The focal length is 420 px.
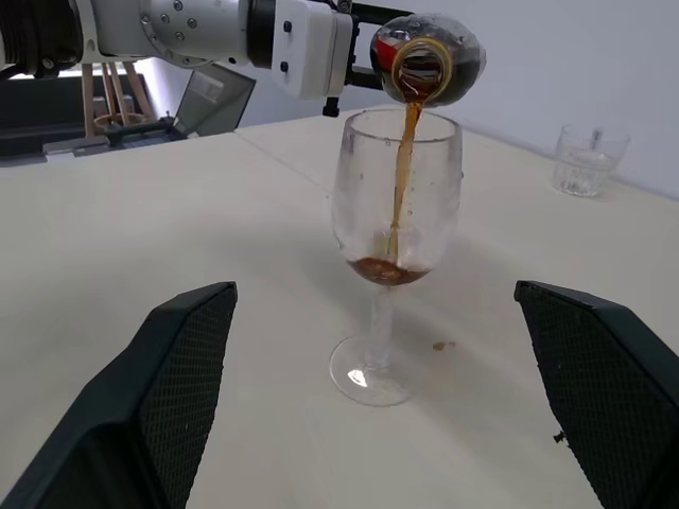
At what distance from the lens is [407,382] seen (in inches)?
11.54

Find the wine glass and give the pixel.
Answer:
(393, 244)

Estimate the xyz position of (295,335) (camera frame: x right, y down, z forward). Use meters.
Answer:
(-0.028, 0.063, 0.327)

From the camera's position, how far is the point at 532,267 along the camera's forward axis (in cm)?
41.1

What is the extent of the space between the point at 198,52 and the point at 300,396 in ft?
0.762

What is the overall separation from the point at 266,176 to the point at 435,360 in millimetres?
357

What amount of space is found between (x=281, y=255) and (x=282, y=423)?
185 mm

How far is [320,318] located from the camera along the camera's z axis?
342mm

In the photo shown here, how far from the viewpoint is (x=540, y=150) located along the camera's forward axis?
66.0cm

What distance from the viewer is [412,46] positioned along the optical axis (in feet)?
0.652

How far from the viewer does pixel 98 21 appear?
0.255 m

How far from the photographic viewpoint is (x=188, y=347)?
0.239 ft

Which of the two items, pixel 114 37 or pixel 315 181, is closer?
pixel 114 37

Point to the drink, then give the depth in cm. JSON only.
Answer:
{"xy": [401, 170], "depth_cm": 19.4}

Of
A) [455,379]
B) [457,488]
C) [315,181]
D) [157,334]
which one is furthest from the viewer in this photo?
[315,181]

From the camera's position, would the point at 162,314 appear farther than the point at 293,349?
No

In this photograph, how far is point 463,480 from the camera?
9.27 inches

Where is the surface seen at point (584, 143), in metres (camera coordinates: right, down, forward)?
(0.330, -0.145, 0.542)
